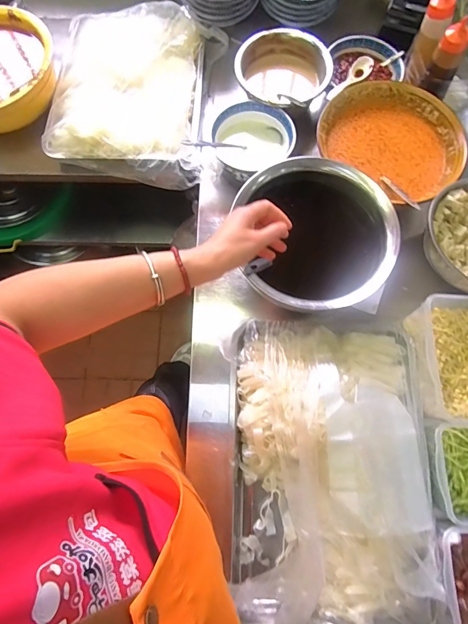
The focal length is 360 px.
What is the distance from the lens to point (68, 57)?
0.87 metres

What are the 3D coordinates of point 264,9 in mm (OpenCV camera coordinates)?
(78, -772, 920)

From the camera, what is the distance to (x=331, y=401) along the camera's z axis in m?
0.59

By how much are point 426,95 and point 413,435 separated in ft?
2.20

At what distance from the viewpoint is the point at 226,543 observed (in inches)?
22.96

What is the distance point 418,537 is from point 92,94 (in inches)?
41.43

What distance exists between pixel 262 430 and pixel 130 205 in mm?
914

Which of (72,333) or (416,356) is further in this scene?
(416,356)

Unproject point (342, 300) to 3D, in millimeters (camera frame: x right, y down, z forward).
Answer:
(175, -18, 580)

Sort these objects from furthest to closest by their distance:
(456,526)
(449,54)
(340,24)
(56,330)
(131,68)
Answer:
(340,24)
(131,68)
(449,54)
(456,526)
(56,330)

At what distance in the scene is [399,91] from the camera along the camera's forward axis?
755mm

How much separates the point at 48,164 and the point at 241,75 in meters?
0.55

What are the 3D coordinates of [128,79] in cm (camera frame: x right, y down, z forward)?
(-23.5, -51.9, 80.4)

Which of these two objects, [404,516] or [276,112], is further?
[276,112]

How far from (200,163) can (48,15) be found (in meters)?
0.65

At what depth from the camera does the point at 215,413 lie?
68.0 centimetres

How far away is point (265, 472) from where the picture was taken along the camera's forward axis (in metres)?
0.63

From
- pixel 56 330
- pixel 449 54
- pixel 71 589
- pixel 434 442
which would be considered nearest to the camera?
pixel 71 589

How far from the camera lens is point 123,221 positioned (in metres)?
1.24

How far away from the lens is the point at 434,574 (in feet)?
1.78

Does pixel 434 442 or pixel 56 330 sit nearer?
pixel 56 330

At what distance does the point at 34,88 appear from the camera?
2.564ft

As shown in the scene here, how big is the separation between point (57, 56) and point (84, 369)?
106.3 centimetres
